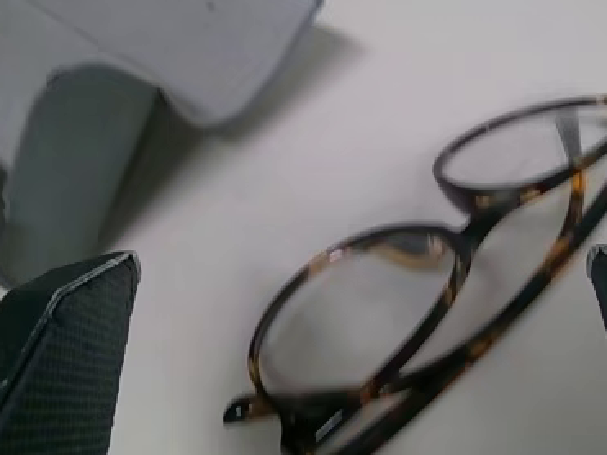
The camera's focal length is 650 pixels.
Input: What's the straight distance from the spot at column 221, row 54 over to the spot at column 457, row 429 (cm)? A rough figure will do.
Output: about 13 cm
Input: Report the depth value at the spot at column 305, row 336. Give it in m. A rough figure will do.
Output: about 0.16 m
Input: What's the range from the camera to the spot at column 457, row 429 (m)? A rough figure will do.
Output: about 0.14 m
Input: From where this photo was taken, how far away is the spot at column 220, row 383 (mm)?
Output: about 149 mm
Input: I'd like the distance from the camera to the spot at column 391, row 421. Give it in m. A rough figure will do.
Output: about 0.14 m
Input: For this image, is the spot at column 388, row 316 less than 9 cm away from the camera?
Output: no
